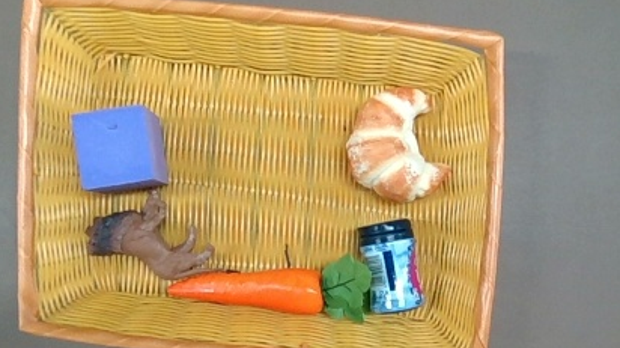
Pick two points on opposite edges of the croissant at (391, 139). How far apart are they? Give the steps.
Physical size: about 9.6 cm
Endpoints: (379, 93), (409, 201)
Apparent size = sqrt((409 - 379)^2 + (201 - 93)^2) = 112 px
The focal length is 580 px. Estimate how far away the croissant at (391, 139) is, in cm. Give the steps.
Depth = focal length * physical size / apparent size = 580 * 9.6 / 112 = 49.7 cm
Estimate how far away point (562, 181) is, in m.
0.552
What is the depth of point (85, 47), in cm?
51.2
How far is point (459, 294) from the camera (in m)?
0.524
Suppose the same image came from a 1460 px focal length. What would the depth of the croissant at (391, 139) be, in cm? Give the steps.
Depth = focal length * physical size / apparent size = 1460 * 9.6 / 112 = 125.1 cm
